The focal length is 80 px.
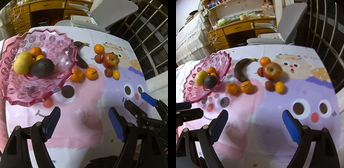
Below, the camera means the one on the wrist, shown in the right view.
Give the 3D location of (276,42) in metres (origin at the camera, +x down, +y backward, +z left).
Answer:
(-0.254, -0.432, -0.102)

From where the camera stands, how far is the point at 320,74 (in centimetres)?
27.5

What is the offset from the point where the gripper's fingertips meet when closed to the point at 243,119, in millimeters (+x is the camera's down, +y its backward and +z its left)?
(62, -89, 41)

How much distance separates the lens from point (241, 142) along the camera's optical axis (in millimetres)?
175

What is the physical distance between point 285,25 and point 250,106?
0.708 meters

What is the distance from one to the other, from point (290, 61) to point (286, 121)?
0.977 feet

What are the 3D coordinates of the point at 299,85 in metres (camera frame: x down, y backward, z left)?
(0.002, -0.259, -0.143)

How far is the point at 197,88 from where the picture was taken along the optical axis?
0.291 m

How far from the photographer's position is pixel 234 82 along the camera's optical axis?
0.982 ft

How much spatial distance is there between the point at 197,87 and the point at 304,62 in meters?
0.529

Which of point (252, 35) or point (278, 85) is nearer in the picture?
point (278, 85)

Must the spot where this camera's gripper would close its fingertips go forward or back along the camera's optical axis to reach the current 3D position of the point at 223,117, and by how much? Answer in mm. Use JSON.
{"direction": "back", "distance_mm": 33}

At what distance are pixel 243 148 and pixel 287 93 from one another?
0.217 meters

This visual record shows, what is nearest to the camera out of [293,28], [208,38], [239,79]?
[239,79]

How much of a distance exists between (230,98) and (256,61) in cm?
19.5

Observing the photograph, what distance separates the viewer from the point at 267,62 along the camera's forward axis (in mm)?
301

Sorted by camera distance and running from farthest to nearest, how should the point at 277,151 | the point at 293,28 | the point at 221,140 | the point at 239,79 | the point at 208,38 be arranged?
the point at 208,38
the point at 293,28
the point at 239,79
the point at 221,140
the point at 277,151

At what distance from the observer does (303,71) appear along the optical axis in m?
0.292

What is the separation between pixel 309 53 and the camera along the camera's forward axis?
0.358 m

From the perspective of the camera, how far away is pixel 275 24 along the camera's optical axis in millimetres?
869

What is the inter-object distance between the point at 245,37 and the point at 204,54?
907 millimetres

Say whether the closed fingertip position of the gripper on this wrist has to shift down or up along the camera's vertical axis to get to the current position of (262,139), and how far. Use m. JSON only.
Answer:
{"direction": "down", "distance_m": 0.107}

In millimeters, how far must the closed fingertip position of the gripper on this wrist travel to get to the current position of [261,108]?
109

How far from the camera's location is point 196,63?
27.37 inches

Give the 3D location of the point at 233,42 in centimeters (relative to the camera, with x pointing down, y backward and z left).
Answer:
(-81.5, -132.6, 50.3)

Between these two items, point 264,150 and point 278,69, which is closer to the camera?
point 264,150

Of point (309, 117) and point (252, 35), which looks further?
point (252, 35)
